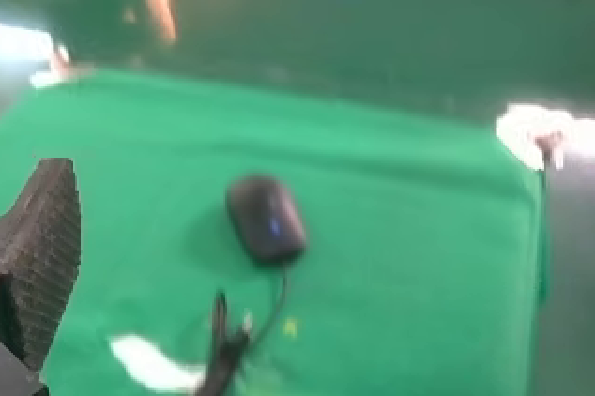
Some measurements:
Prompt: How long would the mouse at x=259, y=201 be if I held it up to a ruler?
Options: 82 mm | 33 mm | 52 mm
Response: 82 mm

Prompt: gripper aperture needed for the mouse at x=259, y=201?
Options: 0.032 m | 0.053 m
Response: 0.053 m

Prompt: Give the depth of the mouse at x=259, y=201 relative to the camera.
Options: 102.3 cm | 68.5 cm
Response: 68.5 cm

